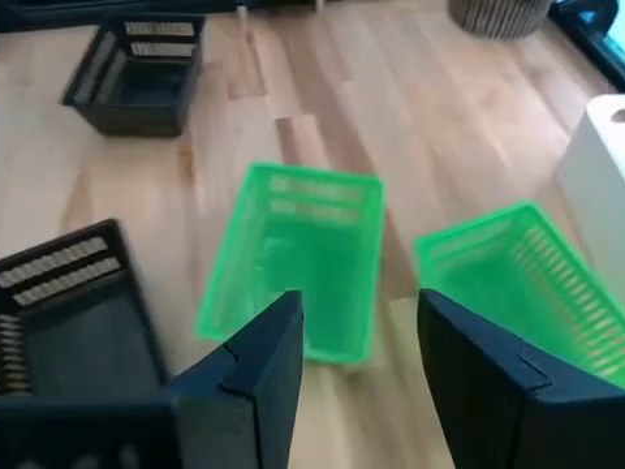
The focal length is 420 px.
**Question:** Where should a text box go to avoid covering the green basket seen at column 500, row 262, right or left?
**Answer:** left

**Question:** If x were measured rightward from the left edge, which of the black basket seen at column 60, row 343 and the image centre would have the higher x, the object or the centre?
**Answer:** the centre

